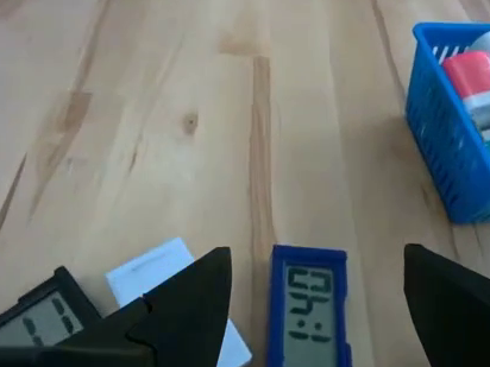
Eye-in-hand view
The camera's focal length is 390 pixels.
If the white card at [150, 271] were pushed to the left in the image, would it end up nearer the photo's centre?

no

To help someone find the white card at [150, 271], should I tell them to look left of the black digital clock at [36, 317] in the image?

no

If the black digital clock at [36, 317] were knocked straight sideways toward the farther of the photo's left and right edges, which edge would it head for, right or left?

right

